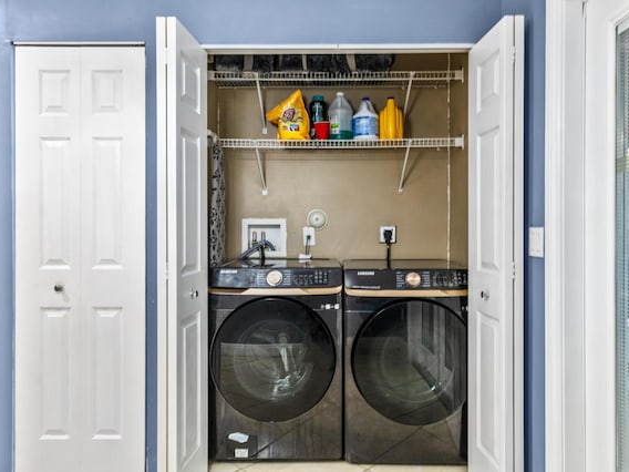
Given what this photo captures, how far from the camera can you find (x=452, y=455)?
225 cm

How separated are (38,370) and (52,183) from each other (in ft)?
2.65

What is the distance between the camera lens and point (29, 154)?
6.61 feet

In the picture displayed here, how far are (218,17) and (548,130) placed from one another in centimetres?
146

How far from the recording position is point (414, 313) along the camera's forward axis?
2.20 m

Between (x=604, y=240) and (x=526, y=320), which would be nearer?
(x=604, y=240)

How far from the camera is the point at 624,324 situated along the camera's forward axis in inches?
55.3

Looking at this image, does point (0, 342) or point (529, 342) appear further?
point (0, 342)

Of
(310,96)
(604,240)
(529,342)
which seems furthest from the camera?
(310,96)

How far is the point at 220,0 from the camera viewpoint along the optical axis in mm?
2072

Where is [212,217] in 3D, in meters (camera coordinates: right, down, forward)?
(-0.53, -0.09, 2.41)

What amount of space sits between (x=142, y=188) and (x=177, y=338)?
0.67 m

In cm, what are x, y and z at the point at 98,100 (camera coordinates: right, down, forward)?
(-92, -58, 199)

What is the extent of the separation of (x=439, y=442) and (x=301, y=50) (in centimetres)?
196

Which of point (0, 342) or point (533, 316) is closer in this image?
point (533, 316)

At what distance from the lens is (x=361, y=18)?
2.07 m

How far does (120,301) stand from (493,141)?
170 cm

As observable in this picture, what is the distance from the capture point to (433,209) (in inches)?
112

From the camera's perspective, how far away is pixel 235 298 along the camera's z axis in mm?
2231

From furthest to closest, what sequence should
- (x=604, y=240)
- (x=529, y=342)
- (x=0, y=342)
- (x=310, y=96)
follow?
(x=310, y=96) → (x=0, y=342) → (x=529, y=342) → (x=604, y=240)

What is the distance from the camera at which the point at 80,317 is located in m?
2.00

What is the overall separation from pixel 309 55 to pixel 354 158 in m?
0.68

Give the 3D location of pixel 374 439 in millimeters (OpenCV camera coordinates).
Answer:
(296, 993, 2263)
